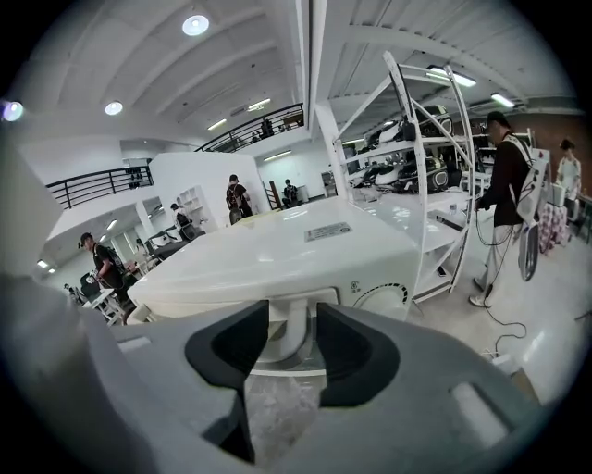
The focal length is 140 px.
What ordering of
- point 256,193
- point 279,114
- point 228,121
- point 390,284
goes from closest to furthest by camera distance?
point 390,284 → point 256,193 → point 279,114 → point 228,121

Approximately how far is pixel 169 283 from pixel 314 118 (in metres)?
3.752

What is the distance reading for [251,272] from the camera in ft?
0.373

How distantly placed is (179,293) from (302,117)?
5.616 m

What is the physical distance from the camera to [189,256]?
19.9cm

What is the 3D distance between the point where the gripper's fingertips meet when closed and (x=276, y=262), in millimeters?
32

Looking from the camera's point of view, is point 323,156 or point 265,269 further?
point 323,156

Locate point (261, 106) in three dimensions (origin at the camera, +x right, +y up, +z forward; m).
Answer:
(-1.363, 5.411, 4.675)

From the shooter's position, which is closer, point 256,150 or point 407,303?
point 407,303

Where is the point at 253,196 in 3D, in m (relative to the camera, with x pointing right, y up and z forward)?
(-1.057, 1.001, 3.615)

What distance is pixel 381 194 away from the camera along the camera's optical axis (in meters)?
1.214

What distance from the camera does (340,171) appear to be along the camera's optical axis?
2372 mm

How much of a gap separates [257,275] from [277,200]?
5.063 m

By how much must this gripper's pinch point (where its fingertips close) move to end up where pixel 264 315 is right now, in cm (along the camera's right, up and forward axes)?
(-1.5, -0.8, -1.0)

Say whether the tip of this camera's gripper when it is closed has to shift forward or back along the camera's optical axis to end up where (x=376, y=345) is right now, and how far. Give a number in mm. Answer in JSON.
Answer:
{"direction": "back", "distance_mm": 56}

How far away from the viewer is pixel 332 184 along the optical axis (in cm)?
486.0

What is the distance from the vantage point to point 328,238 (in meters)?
0.129

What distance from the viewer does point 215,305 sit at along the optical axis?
0.115 metres

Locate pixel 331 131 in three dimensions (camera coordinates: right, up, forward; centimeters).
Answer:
(68.7, 183.6, 215.0)

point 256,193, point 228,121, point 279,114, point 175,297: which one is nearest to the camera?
point 175,297

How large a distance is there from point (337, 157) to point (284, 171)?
2927mm

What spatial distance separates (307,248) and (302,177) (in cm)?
520.1

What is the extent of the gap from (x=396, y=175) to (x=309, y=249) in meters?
1.487

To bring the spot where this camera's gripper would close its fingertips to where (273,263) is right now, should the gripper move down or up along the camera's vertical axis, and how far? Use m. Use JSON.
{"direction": "up", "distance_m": 0.028}

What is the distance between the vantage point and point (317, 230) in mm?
155

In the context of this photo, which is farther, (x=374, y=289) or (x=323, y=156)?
(x=323, y=156)

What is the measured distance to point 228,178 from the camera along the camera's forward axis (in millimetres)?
3461
